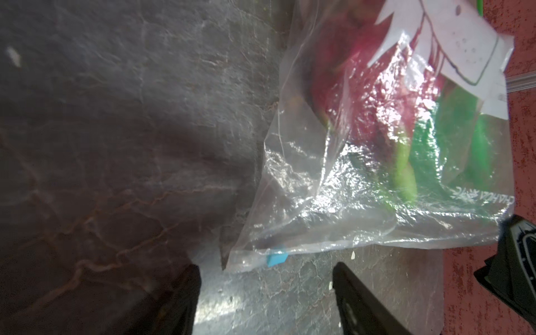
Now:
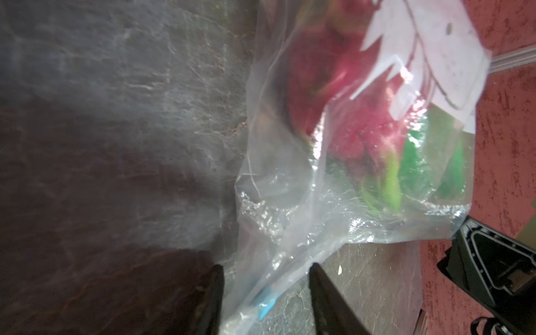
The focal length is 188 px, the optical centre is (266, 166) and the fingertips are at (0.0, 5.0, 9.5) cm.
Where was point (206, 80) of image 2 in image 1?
[252, 64]
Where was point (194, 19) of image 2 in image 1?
[247, 17]
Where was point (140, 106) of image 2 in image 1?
[208, 76]
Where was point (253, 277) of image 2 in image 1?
[265, 224]
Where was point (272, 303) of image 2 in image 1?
[283, 256]
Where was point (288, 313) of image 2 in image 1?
[303, 274]
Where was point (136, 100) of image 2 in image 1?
[205, 71]
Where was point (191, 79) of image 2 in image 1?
[242, 62]
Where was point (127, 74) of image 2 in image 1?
[201, 52]
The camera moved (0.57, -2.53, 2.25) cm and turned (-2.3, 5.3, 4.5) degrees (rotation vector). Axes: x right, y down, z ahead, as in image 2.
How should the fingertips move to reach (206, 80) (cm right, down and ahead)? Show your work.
In image 1: (252, 64)
Lens distortion: small, but non-square pixels can throw off triangulation
Depth by eye ≈ 9.9 cm
Right of the camera ≈ -3.2 cm
Down from the camera ≈ -4.2 cm
From the fingertips = (right, down, depth) − fingertips = (-3.2, -4.2, 9.9) − (0.0, 5.0, 9.5) = (-3.2, -9.2, 0.4) cm
Would closing now pinch that exact spot? no
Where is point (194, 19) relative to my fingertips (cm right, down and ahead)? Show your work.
In image 1: (247, 17)
Lens distortion: small
Corrected for the turn = (247, 17) rotated by (2.3, -5.3, -4.5) degrees = (216, 4)
Shift in x = 216 − 194 = 22 px
Pixels from centre = 216 − 266 = -50 px
Depth = (focal length × move right − pixels from centre × move ahead) / shift = (188 × 0.57 − (-50) × 2.25) / 22 = (107.16 − (-112.5)) / 22 = 219.66 / 22 = 10.0 cm
Right of the camera ≈ -3.8 cm
Down from the camera ≈ -7.3 cm
From the fingertips = (right, down, depth) − fingertips = (-3.8, -7.3, 10.0) − (0.0, 5.0, 9.5) = (-3.8, -12.3, 0.5) cm
Would closing now pinch that exact spot? no
